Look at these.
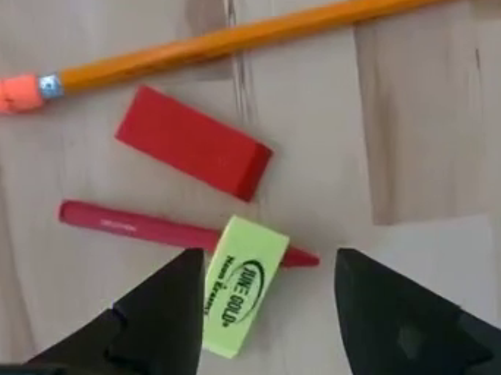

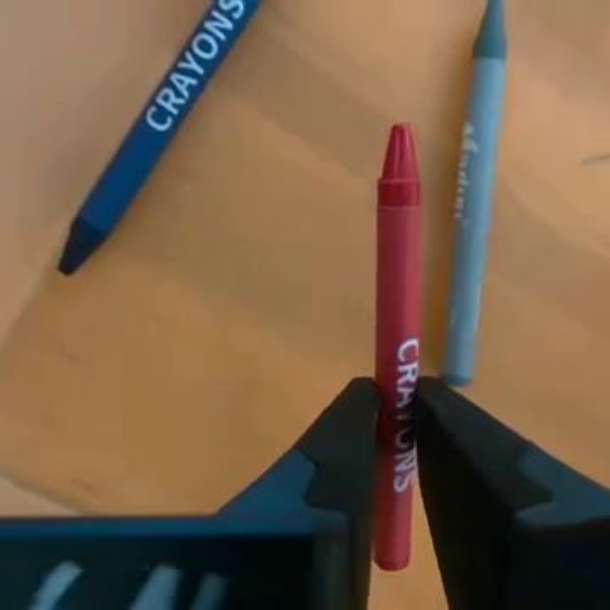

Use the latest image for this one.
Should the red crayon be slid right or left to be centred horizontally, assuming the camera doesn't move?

left

